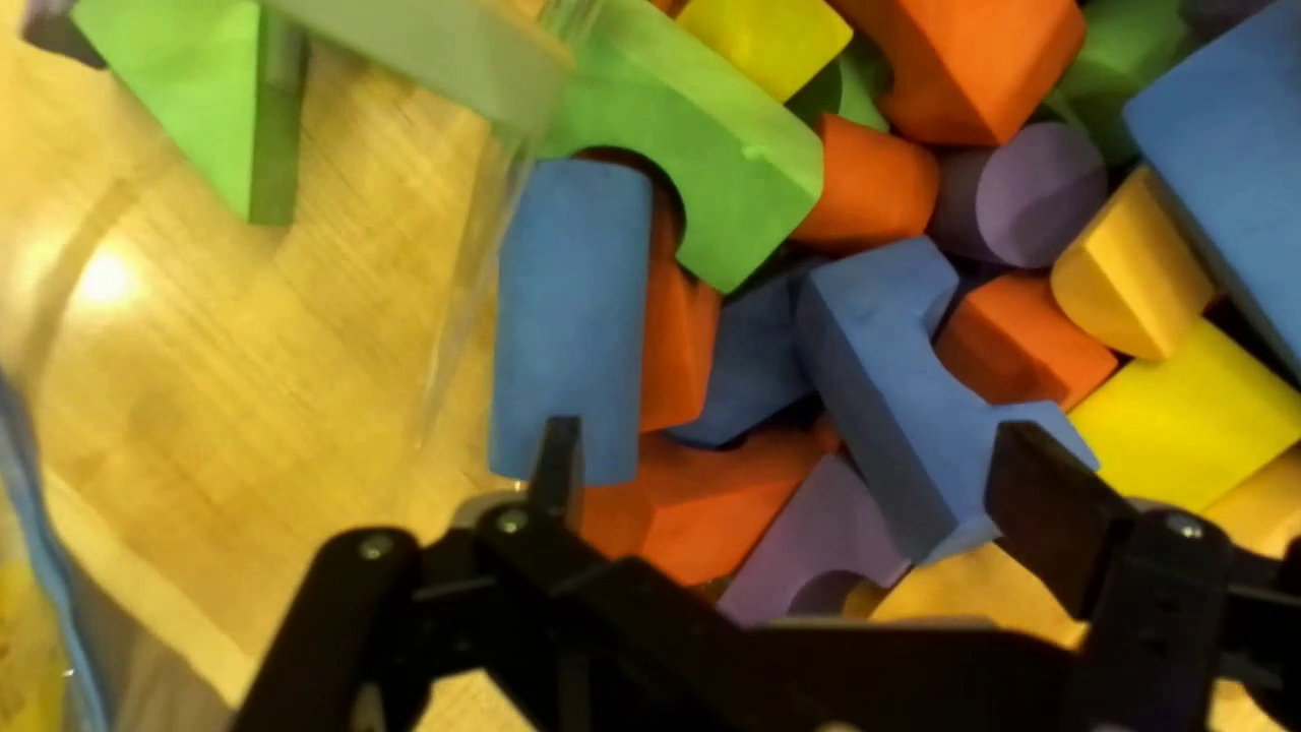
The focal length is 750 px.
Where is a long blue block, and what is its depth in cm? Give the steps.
Position in the image: (575, 247)
Opposite edges: (498, 317), (644, 325)
Span in the image = √((644 - 498)² + (325 - 317)²) = 146 px
True span ≈ 3.7 cm
Distance = focal length × true span / span in the image = 750 × 3.7 / 146 = 19.0 cm
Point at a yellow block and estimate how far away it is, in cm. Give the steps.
Position in the image: (1131, 286)
Opposite edges: (1088, 225), (1197, 318)
Span in the image = √((1197 - 1088)² + (318 - 225)²) = 143 px
True span ≈ 3.7 cm
Distance = focal length × true span / span in the image = 750 × 3.7 / 143 = 19.4 cm
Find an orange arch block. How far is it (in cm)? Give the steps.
Position in the image: (1013, 349)
Opposite edges: (971, 293), (1070, 408)
Span in the image = √((1070 - 971)² + (408 - 293)²) = 152 px
True span ≈ 3.9 cm
Distance = focal length × true span / span in the image = 750 × 3.9 / 152 = 19.2 cm
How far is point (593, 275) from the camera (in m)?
0.18
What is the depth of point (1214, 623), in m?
0.09
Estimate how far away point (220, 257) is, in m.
0.26
